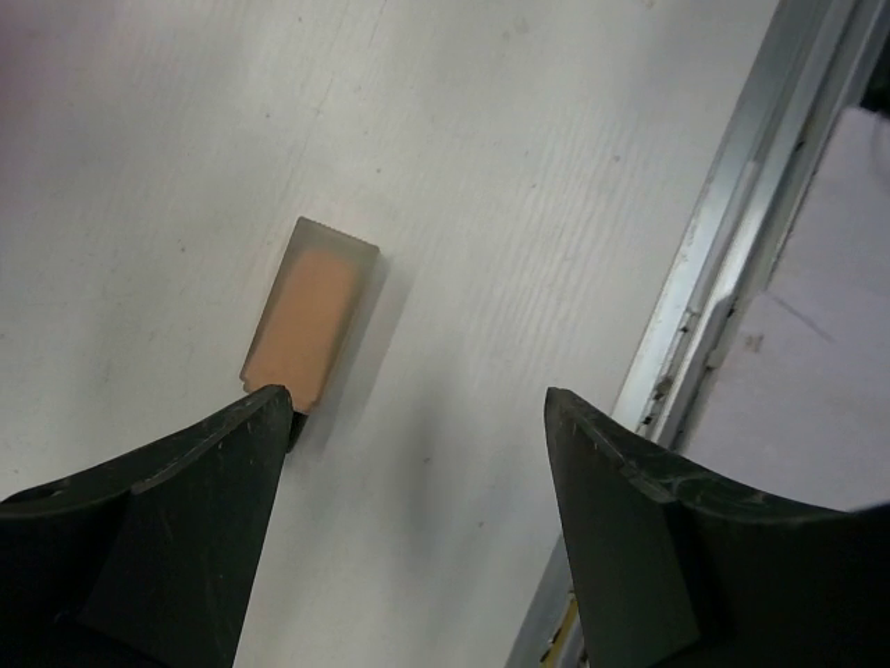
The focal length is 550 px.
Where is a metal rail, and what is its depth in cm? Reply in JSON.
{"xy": [723, 251], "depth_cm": 24.1}
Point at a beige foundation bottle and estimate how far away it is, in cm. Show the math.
Pixel: (313, 313)
Edges: (268, 301), (346, 332)
Span in pixels = √((346 - 268)² + (332 - 301)²) = 84 px
Physical span ≈ 3.1 cm
Distance from the camera = focal length · physical span / span in pixels = 550 · 3.1 / 84 = 20.3 cm
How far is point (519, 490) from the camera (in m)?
0.244
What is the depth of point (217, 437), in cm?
10.5
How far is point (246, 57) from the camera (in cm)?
22.1
